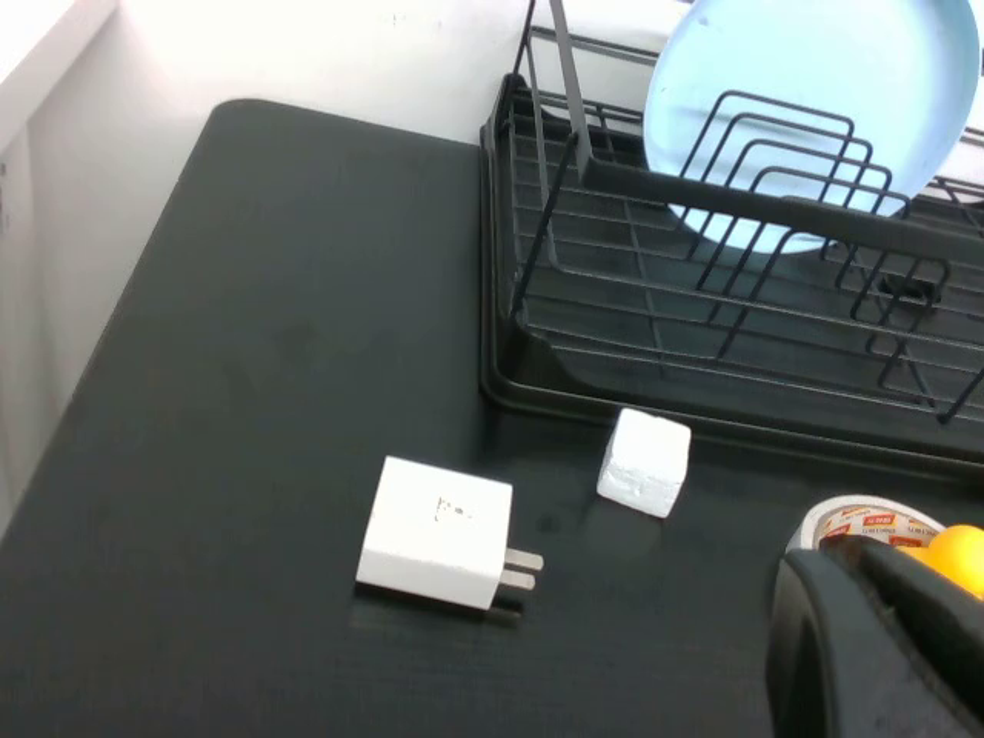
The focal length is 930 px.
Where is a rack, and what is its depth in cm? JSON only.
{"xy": [846, 345], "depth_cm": 56.4}
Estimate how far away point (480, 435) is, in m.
0.445
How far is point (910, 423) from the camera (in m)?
0.506
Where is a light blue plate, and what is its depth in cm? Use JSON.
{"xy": [894, 65], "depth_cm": 54.9}
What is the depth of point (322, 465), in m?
0.408
